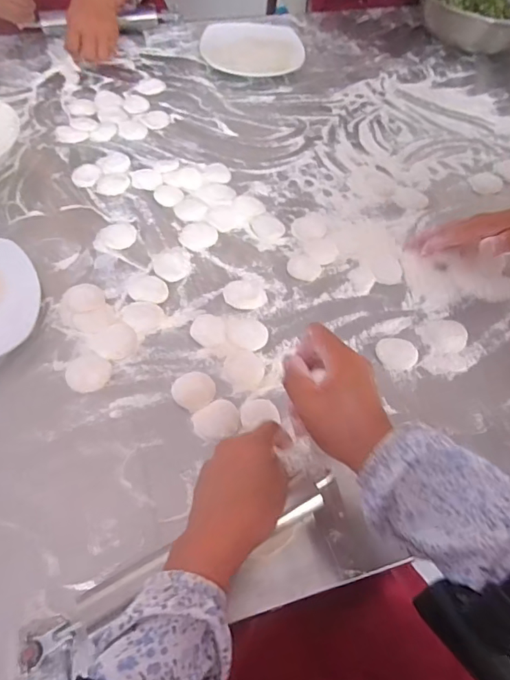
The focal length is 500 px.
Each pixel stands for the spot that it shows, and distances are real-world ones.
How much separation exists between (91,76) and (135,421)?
2.036 ft

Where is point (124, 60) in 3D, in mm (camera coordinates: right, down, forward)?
(-219, -468, 842)

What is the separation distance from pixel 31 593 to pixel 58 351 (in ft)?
0.743

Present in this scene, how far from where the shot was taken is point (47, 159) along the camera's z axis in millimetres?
684

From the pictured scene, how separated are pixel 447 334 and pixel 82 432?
15.69 inches

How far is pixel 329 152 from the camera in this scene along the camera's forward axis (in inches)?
29.26

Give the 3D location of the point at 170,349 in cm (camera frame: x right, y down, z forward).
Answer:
(-8.9, 1.0, 52.4)

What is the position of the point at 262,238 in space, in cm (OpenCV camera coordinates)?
(1.0, -12.7, 62.6)

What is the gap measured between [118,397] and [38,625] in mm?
197

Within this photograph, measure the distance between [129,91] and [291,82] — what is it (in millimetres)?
267

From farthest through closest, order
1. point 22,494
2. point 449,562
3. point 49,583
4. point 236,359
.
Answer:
point 236,359
point 22,494
point 49,583
point 449,562

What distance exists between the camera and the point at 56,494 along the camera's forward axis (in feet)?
1.409

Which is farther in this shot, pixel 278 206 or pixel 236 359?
pixel 278 206

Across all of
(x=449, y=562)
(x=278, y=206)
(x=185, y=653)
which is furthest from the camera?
(x=278, y=206)

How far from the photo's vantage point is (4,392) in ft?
1.577

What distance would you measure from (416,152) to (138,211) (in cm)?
42.2

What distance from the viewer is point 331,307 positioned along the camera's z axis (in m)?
0.574

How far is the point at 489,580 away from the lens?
0.302m

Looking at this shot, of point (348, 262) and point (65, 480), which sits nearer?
point (65, 480)

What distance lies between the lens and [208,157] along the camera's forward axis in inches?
27.93

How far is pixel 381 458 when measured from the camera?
0.343 metres

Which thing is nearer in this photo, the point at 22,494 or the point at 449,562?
the point at 449,562

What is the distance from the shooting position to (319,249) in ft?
2.046
